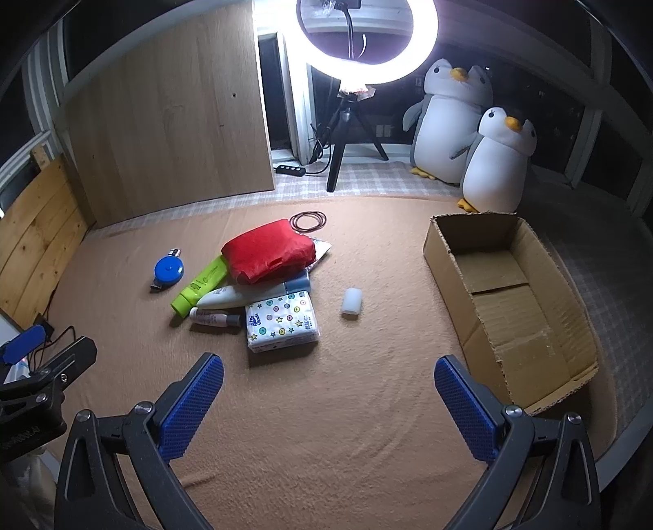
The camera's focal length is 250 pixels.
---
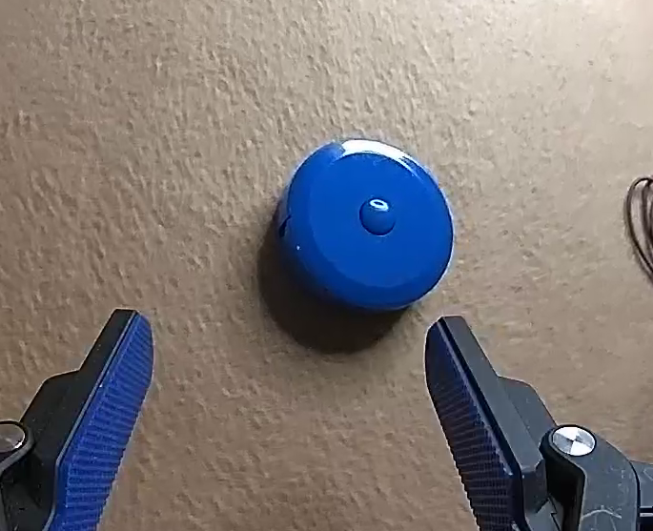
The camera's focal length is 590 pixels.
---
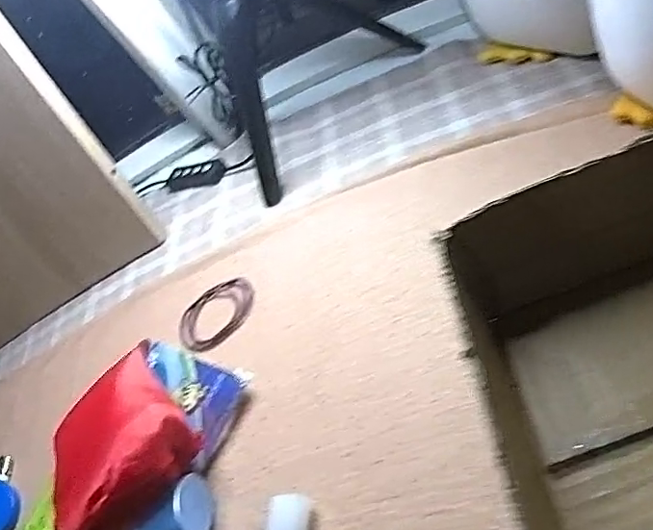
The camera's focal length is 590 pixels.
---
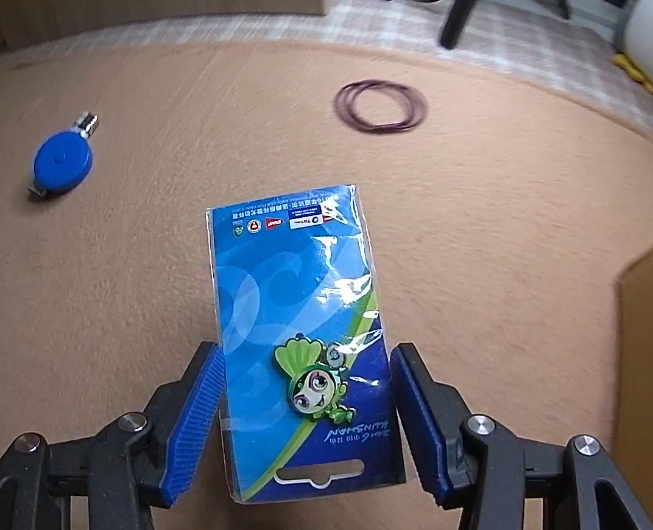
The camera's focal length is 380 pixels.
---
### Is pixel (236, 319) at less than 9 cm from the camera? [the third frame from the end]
No.

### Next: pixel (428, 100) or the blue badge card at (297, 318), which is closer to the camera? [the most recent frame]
blue badge card at (297, 318)

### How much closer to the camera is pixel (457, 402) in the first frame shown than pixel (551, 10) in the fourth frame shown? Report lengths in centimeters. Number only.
20.4

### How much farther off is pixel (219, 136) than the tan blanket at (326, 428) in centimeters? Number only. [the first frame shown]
17.0

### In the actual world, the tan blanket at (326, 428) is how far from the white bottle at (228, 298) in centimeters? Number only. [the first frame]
17.8

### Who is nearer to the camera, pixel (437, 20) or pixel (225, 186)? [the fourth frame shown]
pixel (225, 186)

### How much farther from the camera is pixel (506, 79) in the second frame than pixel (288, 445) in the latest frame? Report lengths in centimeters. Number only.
10.4

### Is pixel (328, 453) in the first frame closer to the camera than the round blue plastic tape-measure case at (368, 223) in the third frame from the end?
No.

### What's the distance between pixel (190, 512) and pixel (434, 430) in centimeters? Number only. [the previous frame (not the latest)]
12.6

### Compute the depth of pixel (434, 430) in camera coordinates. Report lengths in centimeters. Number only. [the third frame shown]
25.1

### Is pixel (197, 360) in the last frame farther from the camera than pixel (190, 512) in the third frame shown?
No.

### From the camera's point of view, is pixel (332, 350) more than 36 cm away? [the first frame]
No.

